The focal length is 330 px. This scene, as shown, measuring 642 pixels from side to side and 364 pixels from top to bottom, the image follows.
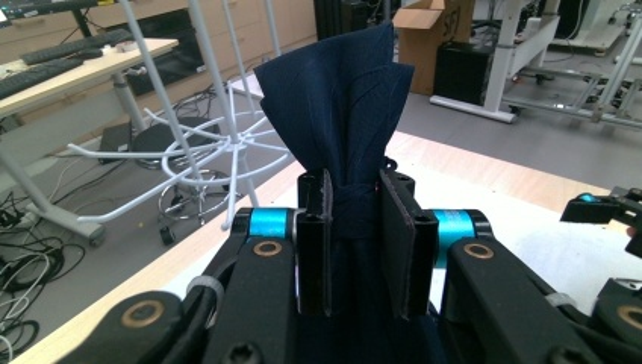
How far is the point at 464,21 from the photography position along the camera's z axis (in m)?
2.043

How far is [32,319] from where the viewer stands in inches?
43.49

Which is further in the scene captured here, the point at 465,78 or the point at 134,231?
the point at 465,78

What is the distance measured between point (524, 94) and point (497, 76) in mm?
403

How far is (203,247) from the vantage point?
45.6 centimetres

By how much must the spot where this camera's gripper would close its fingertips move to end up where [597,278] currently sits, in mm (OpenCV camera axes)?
(281, 94, 229)

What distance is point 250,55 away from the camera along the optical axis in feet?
9.394

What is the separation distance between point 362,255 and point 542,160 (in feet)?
5.905

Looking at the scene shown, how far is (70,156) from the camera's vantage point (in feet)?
6.623

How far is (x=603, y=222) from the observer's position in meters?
0.297

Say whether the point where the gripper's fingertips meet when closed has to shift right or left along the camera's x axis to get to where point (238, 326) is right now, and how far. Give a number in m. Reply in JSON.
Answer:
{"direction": "left", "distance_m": 0.022}

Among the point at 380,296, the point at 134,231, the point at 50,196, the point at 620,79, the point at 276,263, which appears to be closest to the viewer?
the point at 276,263

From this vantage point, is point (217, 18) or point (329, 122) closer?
point (329, 122)

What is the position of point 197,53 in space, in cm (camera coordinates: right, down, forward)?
(-95.9, -99.3, 254.0)

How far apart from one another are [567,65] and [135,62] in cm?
280.9

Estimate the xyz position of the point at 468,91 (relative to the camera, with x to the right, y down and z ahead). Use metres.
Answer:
(0.898, -0.549, 1.995)

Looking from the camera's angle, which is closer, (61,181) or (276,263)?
(276,263)

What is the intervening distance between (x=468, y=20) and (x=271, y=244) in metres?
2.431

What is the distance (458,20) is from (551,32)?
0.680 m

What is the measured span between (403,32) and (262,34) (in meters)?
1.350

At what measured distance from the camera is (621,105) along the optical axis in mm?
1650

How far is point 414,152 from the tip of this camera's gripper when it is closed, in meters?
0.507

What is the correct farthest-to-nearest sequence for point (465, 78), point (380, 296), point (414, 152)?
point (465, 78) > point (414, 152) > point (380, 296)

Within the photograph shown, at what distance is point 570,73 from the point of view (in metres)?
2.082

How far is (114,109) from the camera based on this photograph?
1.691 metres

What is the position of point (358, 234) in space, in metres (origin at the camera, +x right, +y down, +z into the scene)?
(0.010, 0.015, 0.093)

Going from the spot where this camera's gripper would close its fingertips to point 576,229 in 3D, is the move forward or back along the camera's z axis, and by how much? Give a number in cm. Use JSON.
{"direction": "forward", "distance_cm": 28.3}
